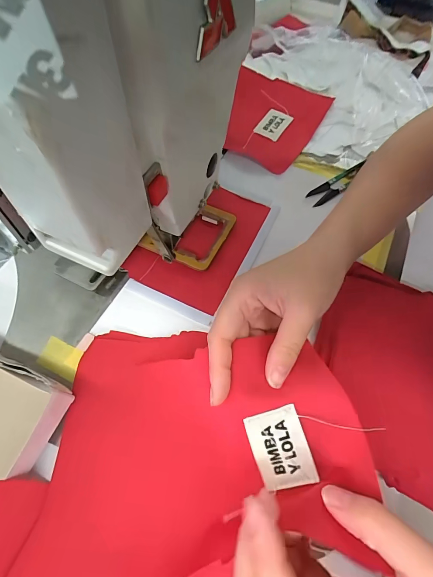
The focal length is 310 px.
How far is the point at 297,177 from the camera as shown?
386 mm

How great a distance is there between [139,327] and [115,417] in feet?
0.26

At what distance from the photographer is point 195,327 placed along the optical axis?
28.2 centimetres

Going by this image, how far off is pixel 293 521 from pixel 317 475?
4.7cm

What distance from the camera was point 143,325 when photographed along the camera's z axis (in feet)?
0.92

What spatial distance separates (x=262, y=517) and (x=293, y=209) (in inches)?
11.87

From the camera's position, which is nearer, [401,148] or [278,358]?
[278,358]

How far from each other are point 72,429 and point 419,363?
0.29 m

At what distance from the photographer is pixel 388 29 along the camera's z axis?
653 mm

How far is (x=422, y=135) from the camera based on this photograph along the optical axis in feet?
0.97

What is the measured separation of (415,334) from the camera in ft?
0.91

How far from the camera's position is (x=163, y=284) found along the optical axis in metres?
0.30

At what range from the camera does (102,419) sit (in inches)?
9.14

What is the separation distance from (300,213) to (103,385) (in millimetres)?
271

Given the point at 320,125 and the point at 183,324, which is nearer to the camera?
the point at 183,324

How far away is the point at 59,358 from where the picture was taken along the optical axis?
261 mm

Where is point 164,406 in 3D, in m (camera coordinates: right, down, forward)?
(-0.037, 0.085, 0.225)

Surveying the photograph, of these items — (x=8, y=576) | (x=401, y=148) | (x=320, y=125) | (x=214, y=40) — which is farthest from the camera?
(x=320, y=125)

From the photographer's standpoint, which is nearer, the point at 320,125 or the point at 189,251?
the point at 189,251

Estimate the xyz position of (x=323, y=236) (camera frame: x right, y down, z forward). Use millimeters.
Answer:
(81, -39, 236)

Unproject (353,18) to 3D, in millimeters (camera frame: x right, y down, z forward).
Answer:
(297, -585, 676)

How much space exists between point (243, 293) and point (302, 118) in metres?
0.33

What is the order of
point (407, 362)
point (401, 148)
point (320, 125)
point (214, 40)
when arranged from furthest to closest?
point (320, 125) > point (401, 148) > point (407, 362) > point (214, 40)
